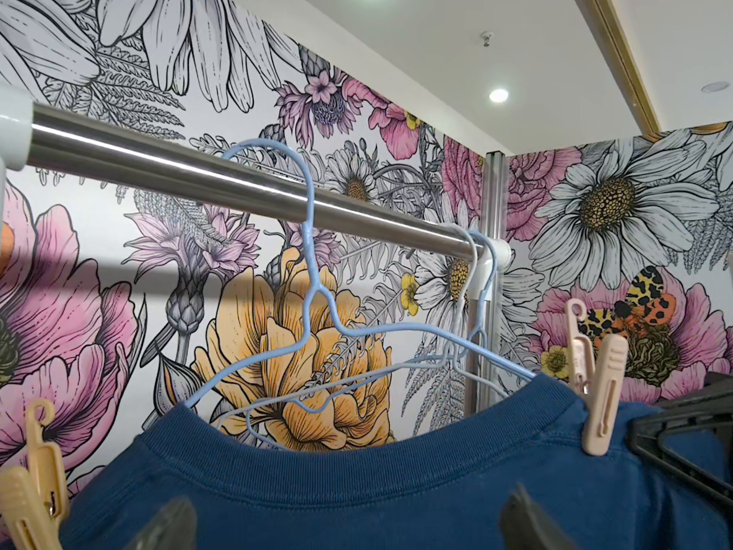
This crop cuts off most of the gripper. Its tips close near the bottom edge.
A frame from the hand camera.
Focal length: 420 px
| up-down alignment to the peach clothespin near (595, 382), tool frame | Down by 5.3 centimetres. |
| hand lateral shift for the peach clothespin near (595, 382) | Right by 12.7 centimetres. |
